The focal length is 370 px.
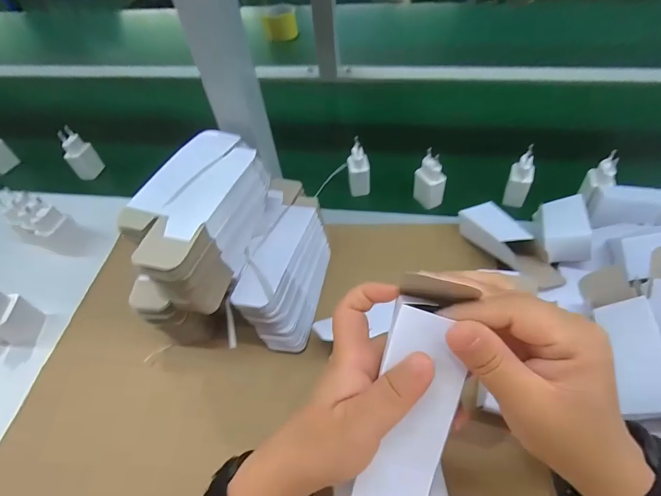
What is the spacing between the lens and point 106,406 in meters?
0.48

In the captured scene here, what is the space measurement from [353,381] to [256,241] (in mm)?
227

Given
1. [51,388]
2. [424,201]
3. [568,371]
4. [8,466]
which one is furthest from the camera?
[424,201]

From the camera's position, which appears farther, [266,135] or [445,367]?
[266,135]

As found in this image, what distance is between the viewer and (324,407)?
0.627 ft

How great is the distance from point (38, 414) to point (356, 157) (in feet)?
1.55

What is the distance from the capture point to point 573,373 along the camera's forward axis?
158mm

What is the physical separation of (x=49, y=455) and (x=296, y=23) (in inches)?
38.63

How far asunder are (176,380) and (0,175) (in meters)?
0.48

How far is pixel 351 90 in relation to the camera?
84.0 cm

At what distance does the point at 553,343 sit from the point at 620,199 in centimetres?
39.8

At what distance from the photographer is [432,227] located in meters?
0.48

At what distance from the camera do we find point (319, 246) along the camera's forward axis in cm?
42.8

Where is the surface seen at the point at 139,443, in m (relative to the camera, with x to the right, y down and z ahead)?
(-0.269, 0.277, 0.525)

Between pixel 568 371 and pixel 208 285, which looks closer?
pixel 568 371

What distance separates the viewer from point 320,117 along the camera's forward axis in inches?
33.95

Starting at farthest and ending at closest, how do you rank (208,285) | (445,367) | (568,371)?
1. (208,285)
2. (445,367)
3. (568,371)

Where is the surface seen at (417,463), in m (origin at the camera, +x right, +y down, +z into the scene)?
(0.048, 0.118, 0.195)

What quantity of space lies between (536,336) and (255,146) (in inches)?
13.29

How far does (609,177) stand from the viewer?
1.486ft

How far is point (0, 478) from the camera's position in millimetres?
353

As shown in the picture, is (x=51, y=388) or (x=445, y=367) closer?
(x=445, y=367)

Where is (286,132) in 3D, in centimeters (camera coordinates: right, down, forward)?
(-9.3, -24.8, 82.1)
